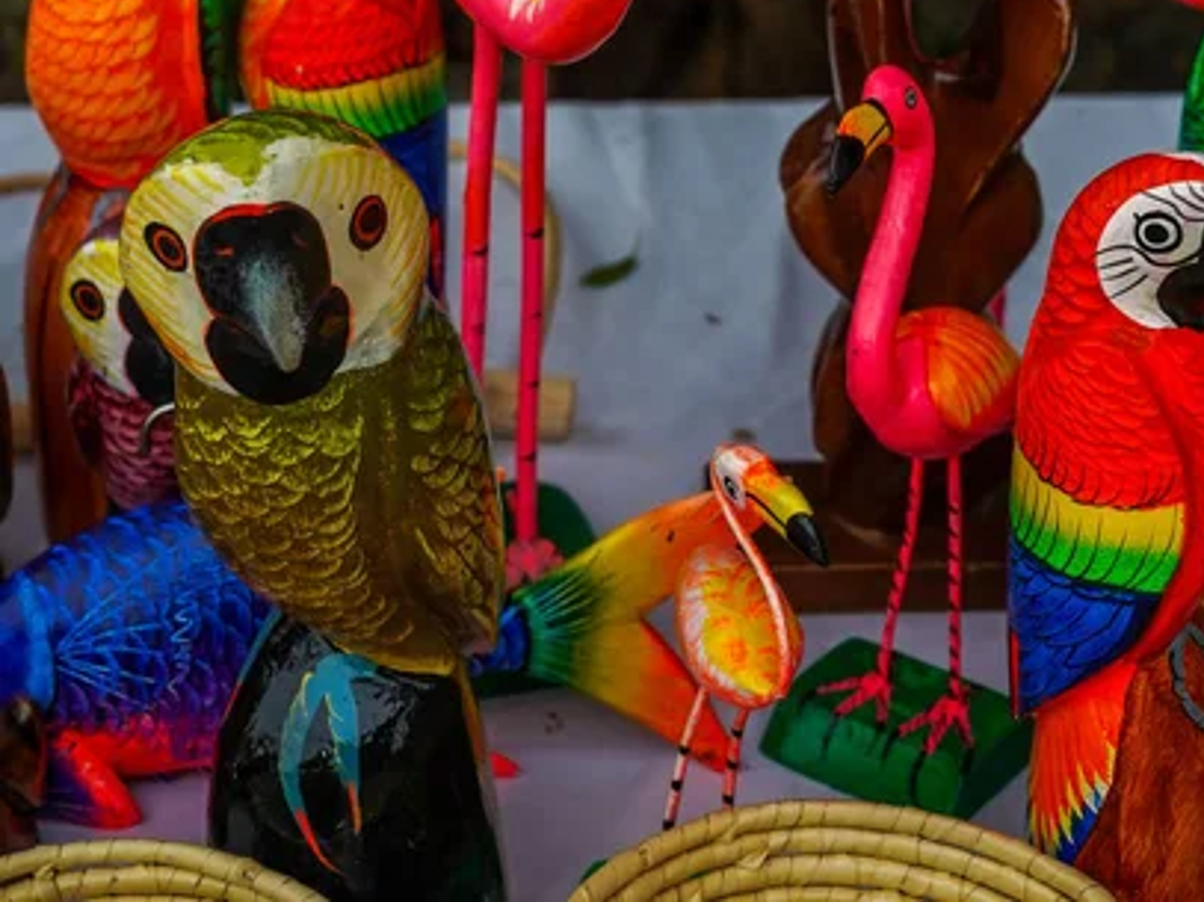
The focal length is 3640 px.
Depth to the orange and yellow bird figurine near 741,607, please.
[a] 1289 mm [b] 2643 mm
[a] 1289 mm
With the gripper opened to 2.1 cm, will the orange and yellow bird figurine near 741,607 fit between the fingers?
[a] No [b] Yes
[a] No
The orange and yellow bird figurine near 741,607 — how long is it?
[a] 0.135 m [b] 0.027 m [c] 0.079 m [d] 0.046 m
[a] 0.135 m
